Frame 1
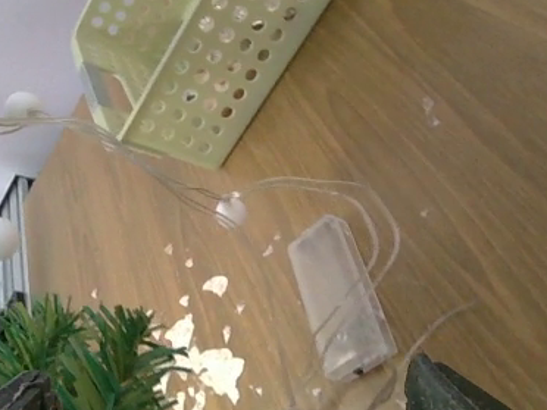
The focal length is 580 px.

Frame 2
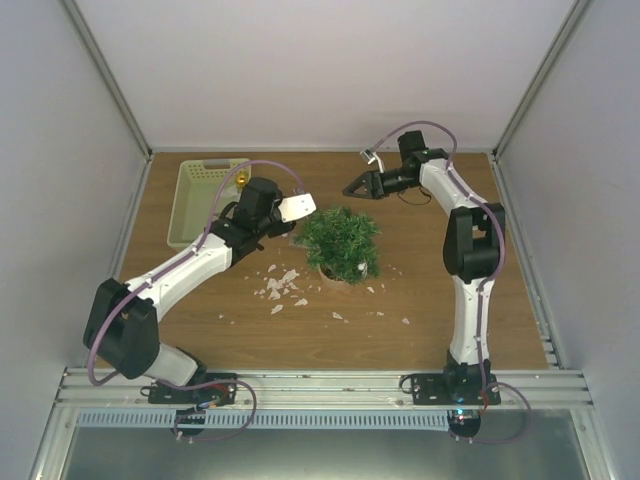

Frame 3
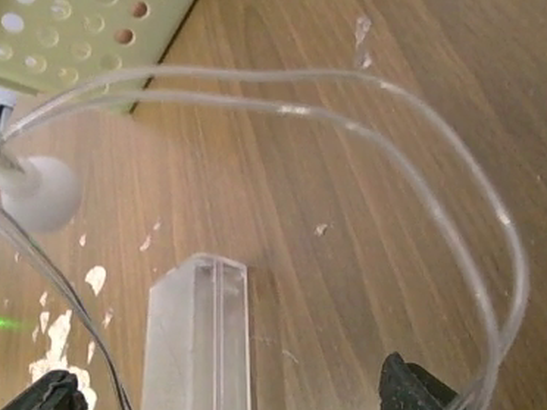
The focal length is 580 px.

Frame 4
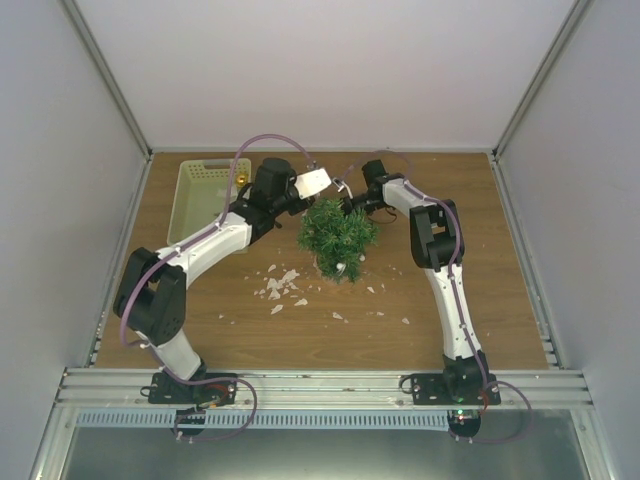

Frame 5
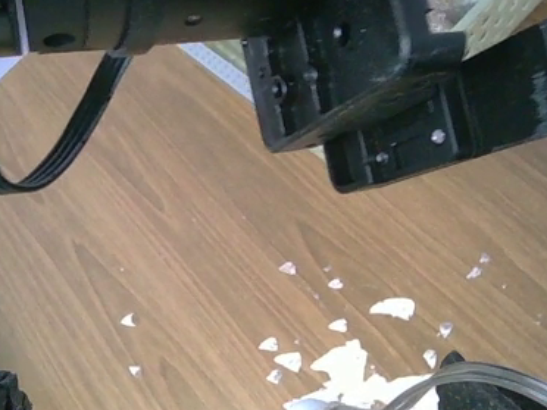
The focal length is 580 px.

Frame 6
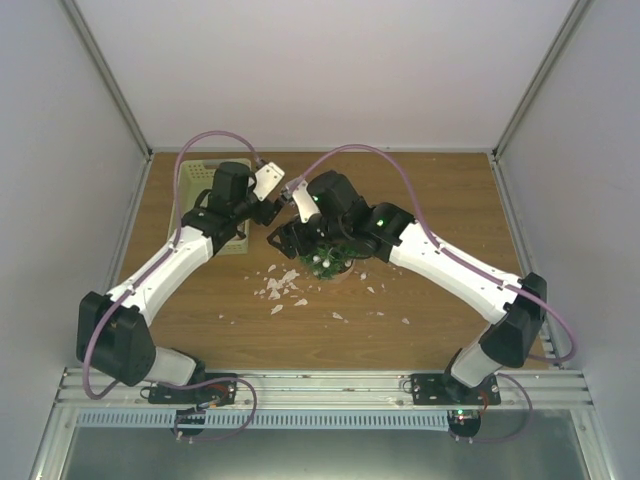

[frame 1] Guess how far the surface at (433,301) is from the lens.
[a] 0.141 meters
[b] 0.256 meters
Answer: [b] 0.256 meters
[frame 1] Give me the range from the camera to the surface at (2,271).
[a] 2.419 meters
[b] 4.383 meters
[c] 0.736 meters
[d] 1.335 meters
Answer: [c] 0.736 meters
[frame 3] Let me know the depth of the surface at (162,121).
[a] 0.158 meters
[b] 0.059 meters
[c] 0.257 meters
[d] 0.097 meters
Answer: [c] 0.257 meters
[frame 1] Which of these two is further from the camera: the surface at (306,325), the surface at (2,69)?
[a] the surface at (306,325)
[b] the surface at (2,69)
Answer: [b] the surface at (2,69)
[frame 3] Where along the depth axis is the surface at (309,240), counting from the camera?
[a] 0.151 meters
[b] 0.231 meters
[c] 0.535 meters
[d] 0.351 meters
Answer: [a] 0.151 meters
